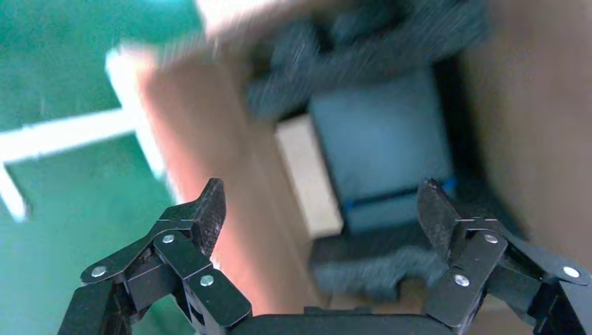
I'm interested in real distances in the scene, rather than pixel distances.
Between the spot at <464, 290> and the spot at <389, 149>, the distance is 402 mm.
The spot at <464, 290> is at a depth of 80 mm.
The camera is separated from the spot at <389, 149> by 465 mm.
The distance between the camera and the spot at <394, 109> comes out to 443 mm.
